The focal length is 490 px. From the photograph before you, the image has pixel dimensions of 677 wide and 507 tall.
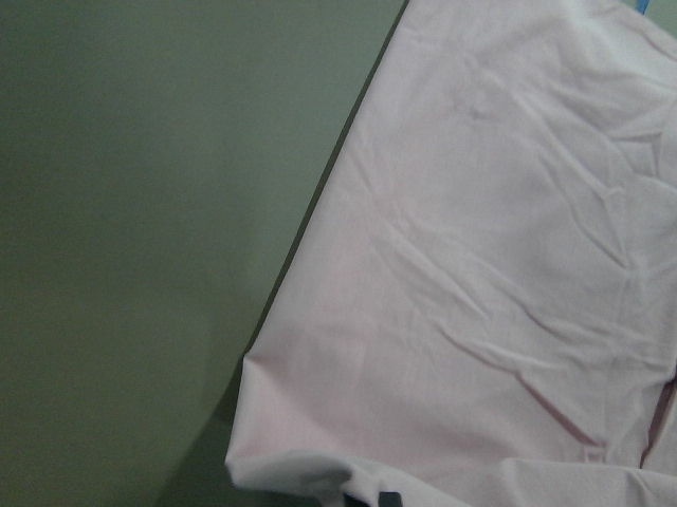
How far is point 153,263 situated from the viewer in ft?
0.855

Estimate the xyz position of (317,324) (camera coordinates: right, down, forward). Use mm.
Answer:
(-12, 38, 273)

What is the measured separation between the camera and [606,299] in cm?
32.3

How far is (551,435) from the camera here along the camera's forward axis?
0.306 metres

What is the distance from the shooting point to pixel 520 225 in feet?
1.019

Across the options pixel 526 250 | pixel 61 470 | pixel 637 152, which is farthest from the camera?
pixel 637 152

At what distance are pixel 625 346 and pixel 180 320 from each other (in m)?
0.283

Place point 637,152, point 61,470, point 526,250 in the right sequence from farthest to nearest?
1. point 637,152
2. point 526,250
3. point 61,470

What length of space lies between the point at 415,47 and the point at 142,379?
246mm

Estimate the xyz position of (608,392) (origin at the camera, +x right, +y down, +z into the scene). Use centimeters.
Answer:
(17.6, 8.9, 32.0)

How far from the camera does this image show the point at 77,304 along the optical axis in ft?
0.824

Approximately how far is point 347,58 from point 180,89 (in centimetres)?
9.7

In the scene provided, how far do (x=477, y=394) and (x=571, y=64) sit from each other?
0.224 metres

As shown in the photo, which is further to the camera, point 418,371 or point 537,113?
point 537,113

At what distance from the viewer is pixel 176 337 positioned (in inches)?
10.29

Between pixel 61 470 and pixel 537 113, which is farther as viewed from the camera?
pixel 537 113

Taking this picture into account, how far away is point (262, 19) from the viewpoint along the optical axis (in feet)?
0.913

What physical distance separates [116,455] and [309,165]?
18.5cm

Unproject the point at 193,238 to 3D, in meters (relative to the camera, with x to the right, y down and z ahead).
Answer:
(-0.079, -0.010, 0.266)

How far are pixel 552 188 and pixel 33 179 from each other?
301 mm

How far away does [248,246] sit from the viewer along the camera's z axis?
27.2 centimetres

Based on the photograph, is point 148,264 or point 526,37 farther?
point 526,37

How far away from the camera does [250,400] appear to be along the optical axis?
0.856ft
